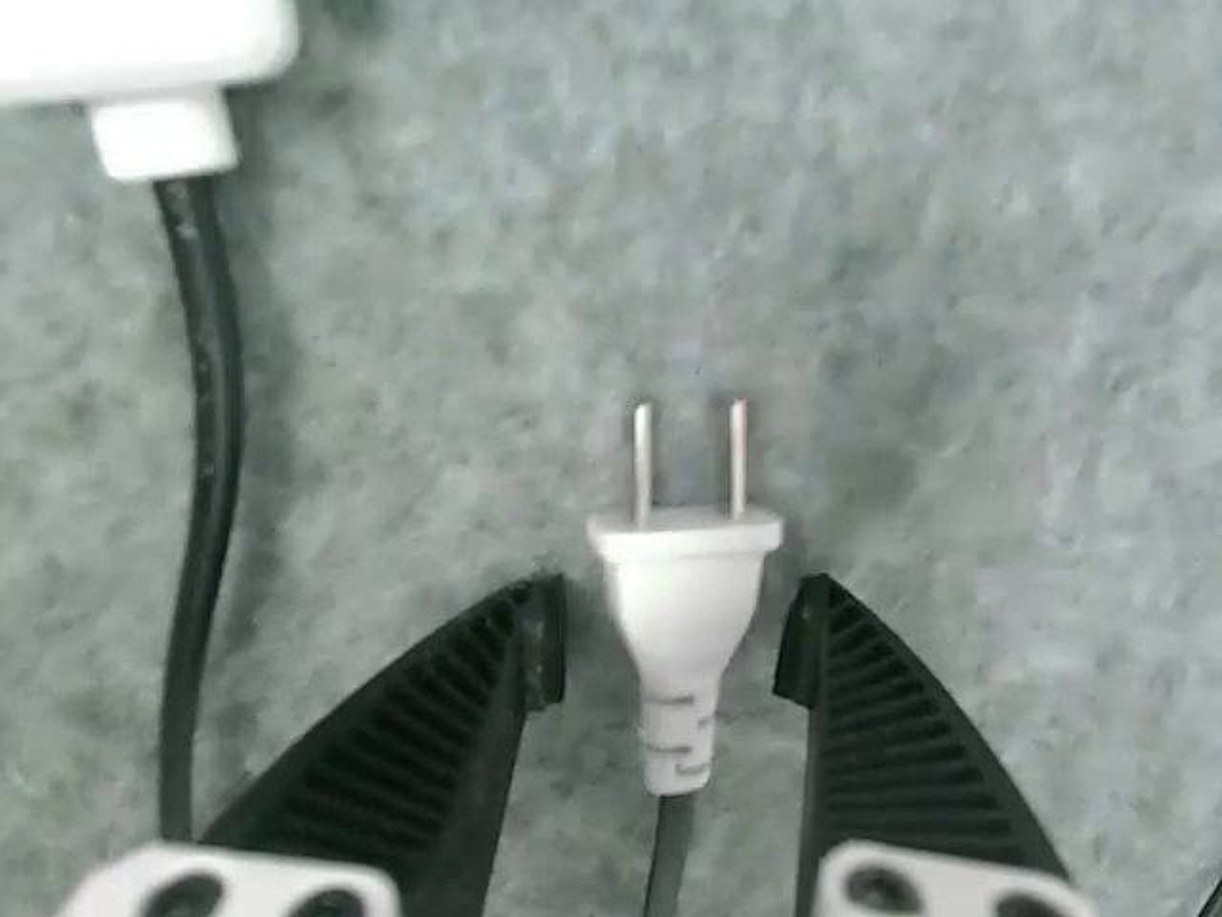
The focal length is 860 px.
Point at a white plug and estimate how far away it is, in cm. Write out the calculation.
Pixel: (680, 568)
Edge pixels: (610, 611), (761, 576)
Apparent size = sqrt((761 - 610)**2 + (611 - 576)**2) = 155 px
True size ~ 2.1 cm
Distance = focal length * true size / apparent size = 860 * 2.1 / 155 = 11.7 cm
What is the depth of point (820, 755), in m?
0.093
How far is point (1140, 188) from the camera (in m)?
0.125
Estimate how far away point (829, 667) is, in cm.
10.6
